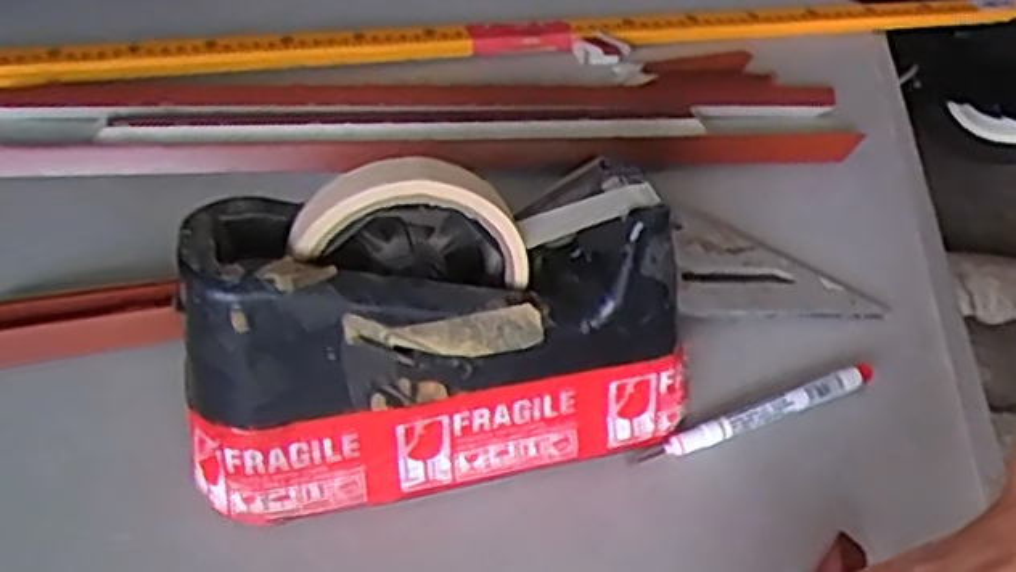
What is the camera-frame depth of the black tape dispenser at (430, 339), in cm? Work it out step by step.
Edges: (185, 366), (675, 317)
Real span across the view ≈ 20.0 cm
Span in pixels = √((675 − 185)² + (366 − 317)²) = 492 px
Focal length ≈ 1020 px
Distance from the camera = focal length × real span ÷ span in pixels = 1020 × 20.0 ÷ 492 = 41.5 cm
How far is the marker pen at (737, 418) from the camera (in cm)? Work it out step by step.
Edges: (634, 462), (872, 370)
Real span across the view ≈ 11.4 cm
Span in pixels = √((872 − 634)² + (462 − 370)²) = 255 px
Distance from the camera = focal length × real span ÷ span in pixels = 1020 × 11.4 ÷ 255 = 45.6 cm
